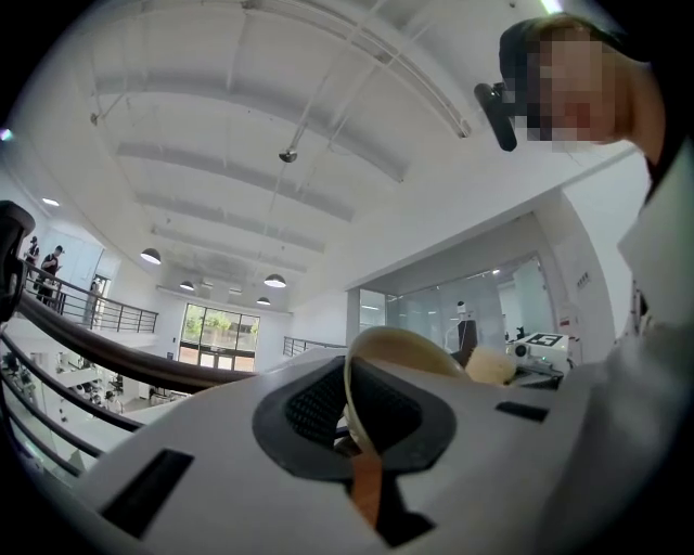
[request] Compare the spot at (432, 283) with the spot at (476, 281): which one is closer to the camera?
[1] the spot at (476, 281)
[2] the spot at (432, 283)
[reply] [1] the spot at (476, 281)
[request] Which one is less deep in the scene, the spot at (383, 220) or the spot at (316, 344)?
[1] the spot at (316, 344)
[2] the spot at (383, 220)
[reply] [2] the spot at (383, 220)
[request] What's the range from the camera to the spot at (259, 201)?
[1] 3.29 m
[2] 2.25 m
[reply] [1] 3.29 m
